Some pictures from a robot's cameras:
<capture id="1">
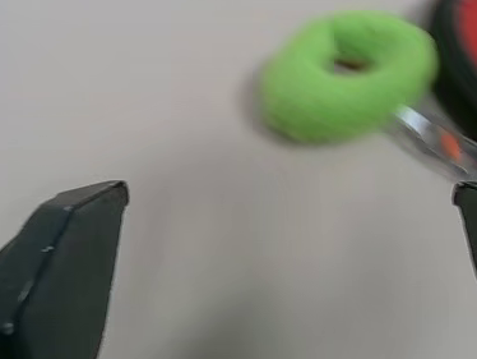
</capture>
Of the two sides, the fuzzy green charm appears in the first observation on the right.
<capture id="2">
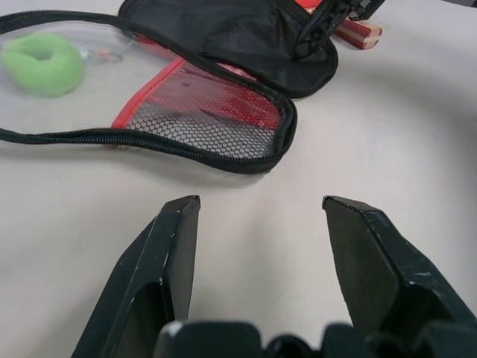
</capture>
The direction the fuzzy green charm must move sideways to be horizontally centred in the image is right.
